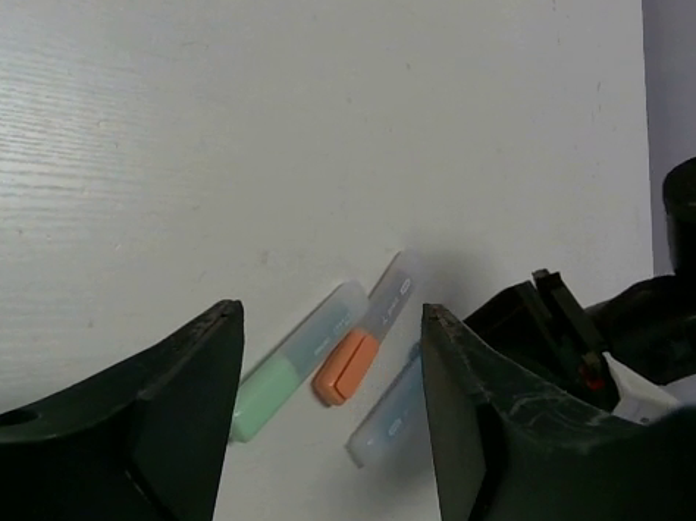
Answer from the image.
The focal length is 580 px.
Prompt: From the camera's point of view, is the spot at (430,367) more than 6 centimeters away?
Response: Yes.

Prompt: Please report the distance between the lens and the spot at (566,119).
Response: 59.2 centimeters.

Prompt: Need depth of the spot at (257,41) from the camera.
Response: 31.7 centimeters.

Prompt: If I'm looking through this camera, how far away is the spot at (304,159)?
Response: 33.9 centimeters.

